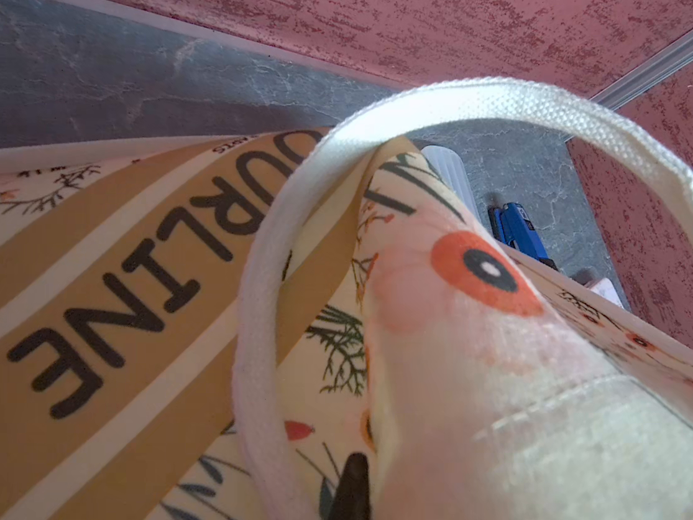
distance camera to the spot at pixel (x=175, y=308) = 161 mm
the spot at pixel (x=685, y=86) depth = 639 mm
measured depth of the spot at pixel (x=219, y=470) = 134 mm
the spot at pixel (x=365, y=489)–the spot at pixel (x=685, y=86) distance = 856 mm
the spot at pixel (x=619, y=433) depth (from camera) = 72 mm
